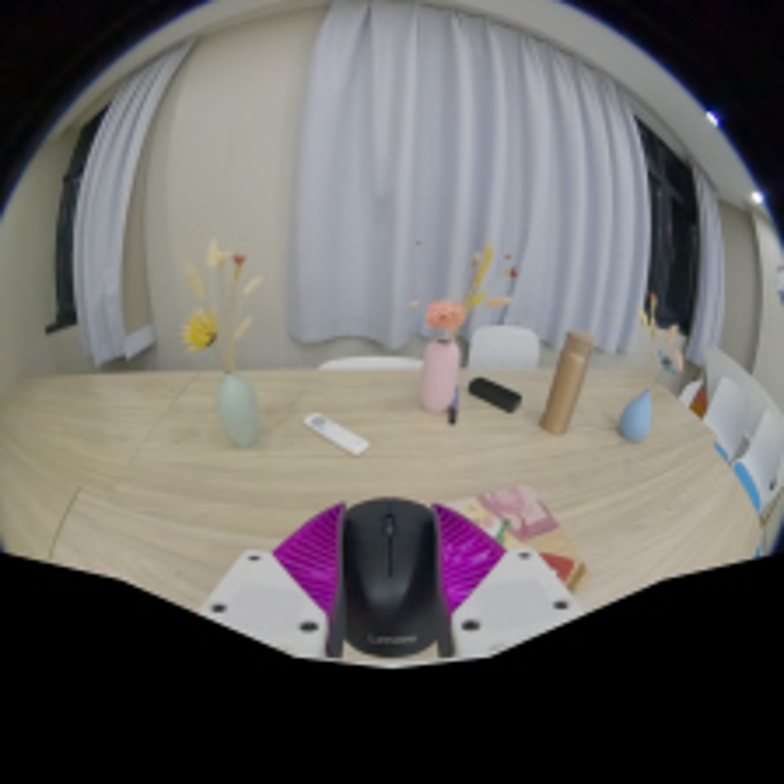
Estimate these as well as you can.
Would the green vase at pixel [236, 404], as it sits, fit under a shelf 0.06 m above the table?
Nope.
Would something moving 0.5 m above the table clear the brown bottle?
Yep.
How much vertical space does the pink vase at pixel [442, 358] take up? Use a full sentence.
In this pose, the height of the pink vase at pixel [442, 358] is 0.144 m.
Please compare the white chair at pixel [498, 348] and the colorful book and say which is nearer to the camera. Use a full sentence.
Out of the white chair at pixel [498, 348] and the colorful book, closest to the camera is the colorful book.
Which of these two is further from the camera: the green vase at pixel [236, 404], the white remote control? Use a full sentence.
Of the green vase at pixel [236, 404] and the white remote control, the more distant from the viewpoint is the white remote control.
